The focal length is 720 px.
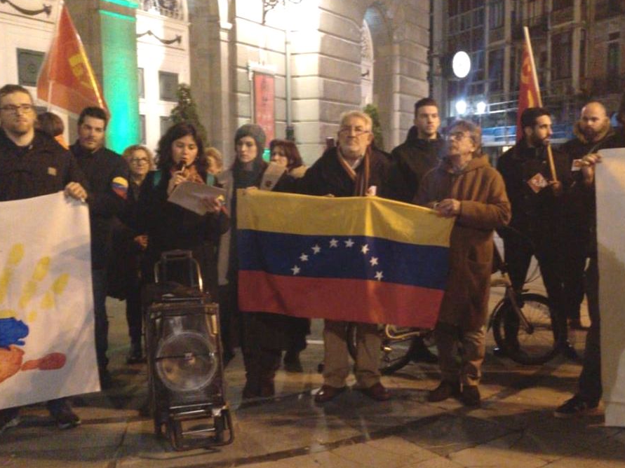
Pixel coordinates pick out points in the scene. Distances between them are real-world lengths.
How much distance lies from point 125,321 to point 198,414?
400cm

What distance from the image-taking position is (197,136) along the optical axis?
195 inches

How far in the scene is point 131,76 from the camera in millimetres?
13091

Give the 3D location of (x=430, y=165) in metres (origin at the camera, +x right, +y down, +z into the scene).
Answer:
(0.93, -0.54, 5.67)

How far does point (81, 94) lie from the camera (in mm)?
7316

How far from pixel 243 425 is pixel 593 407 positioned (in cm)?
228

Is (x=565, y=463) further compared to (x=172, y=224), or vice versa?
(x=172, y=224)

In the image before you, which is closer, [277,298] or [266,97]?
[277,298]

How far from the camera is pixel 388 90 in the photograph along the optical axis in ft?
71.5

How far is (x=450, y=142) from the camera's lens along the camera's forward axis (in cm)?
479

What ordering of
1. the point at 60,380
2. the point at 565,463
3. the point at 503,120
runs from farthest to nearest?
1. the point at 503,120
2. the point at 60,380
3. the point at 565,463

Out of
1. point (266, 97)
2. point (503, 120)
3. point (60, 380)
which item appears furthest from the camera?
point (503, 120)

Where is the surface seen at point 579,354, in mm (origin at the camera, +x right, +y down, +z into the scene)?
(2309, 1042, 6144)

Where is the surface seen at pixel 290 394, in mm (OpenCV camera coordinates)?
(-162, 1175, 5249)

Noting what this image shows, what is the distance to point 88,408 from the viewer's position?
5041 millimetres

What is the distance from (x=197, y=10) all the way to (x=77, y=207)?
11.6 meters

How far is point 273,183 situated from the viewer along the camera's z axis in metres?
5.45

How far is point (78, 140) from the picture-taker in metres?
5.63

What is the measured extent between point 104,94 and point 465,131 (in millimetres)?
9196

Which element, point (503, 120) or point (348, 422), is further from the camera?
point (503, 120)

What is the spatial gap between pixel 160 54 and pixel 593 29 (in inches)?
1403

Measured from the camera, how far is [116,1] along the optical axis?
12.7 m

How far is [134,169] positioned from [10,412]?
9.37 ft
